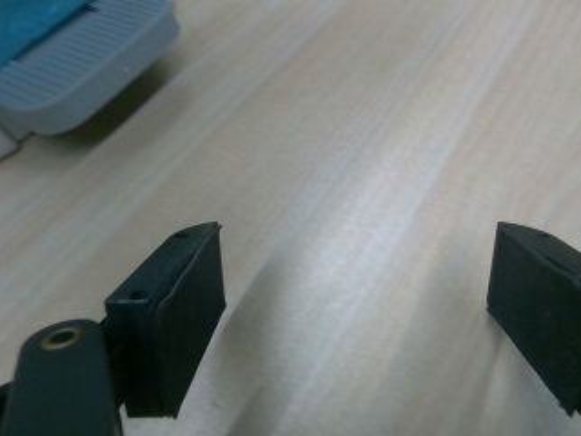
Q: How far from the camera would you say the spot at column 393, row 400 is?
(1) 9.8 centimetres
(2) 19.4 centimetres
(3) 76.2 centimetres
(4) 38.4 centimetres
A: 1
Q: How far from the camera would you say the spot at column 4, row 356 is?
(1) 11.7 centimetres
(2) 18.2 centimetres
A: 1
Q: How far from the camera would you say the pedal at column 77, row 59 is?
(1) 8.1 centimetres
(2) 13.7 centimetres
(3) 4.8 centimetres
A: 2
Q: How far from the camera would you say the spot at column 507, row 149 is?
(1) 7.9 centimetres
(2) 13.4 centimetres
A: 2
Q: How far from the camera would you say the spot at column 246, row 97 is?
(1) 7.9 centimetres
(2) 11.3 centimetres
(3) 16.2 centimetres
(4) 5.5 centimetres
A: 3
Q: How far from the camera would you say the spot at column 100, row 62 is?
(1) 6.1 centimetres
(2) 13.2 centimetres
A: 2
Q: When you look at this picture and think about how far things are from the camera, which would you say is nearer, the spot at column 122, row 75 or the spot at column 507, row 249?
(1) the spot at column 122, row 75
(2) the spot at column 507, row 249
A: 2
